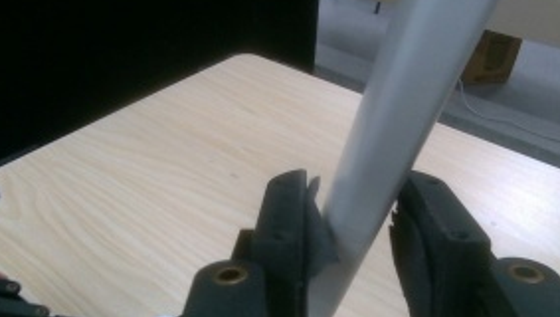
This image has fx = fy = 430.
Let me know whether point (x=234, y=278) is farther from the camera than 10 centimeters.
nope

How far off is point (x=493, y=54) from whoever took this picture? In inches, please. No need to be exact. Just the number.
70

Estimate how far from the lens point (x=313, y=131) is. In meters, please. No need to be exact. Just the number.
0.47

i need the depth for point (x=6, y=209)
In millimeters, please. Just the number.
391

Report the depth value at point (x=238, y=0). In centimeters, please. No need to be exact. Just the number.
113

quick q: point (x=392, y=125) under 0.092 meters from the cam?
yep

